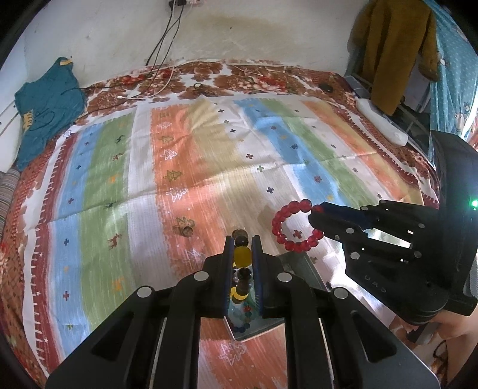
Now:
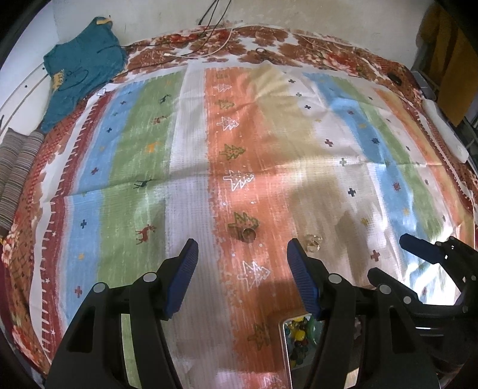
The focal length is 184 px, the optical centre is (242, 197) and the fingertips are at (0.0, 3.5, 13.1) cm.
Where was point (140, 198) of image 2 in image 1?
[109, 215]
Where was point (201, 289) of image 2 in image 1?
[157, 274]
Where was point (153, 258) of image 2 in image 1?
[122, 258]
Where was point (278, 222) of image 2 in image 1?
[209, 220]
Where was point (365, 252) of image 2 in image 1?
[287, 233]
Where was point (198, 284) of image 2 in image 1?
[154, 270]
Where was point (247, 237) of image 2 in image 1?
[187, 233]
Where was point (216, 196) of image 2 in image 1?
[162, 207]
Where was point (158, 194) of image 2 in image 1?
[121, 211]
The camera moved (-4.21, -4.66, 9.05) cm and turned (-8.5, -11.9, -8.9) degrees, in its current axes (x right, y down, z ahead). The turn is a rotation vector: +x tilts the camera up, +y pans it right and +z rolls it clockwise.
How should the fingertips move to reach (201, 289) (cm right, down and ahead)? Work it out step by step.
Match in image 1: (157, 274)
Lens distortion: large, but it mostly cancels out here
Corrected for the turn = (157, 274) rotated by (8.5, 11.9, 8.9) degrees = (195, 230)
Parallax in y = 230 - 289 = -59 px
Pixels from centre = 230 - 197 = 33 px
Depth = (focal length * move down - pixels from centre * move ahead) / parallax = (184 * (-4.66) - 33 * 9.05) / (-59) = (-857.44 - 298.65) / (-59) = -1156.09 / (-59) = 19.6 cm
Right of the camera: about -4.9 cm
Down from the camera: about 11.0 cm
Offset = (right, down, depth) - fingertips = (-4.9, 11.0, 19.6) - (0.0, 3.5, 13.1) = (-4.9, 7.5, 6.5) cm
Between the fingers? no
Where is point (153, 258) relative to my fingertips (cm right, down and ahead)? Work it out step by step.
Match in image 1: (122, 258)
Lens distortion: large, but it mostly cancels out here
Corrected for the turn = (122, 258) rotated by (8.5, 11.9, 8.9) degrees = (168, 210)
Parallax in y = 210 - 258 = -48 px
Pixels from centre = 210 - 197 = 13 px
Depth = (focal length * move down - pixels from centre * move ahead) / parallax = (184 * (-4.66) - 13 * 9.05) / (-48) = (-857.44 - 117.65) / (-48) = -975.09 / (-48) = 20.3 cm
Right of the camera: about -11.2 cm
Down from the camera: about 7.7 cm
Offset = (right, down, depth) - fingertips = (-11.2, 7.7, 20.3) - (0.0, 3.5, 13.1) = (-11.2, 4.2, 7.2) cm
Between the fingers? no
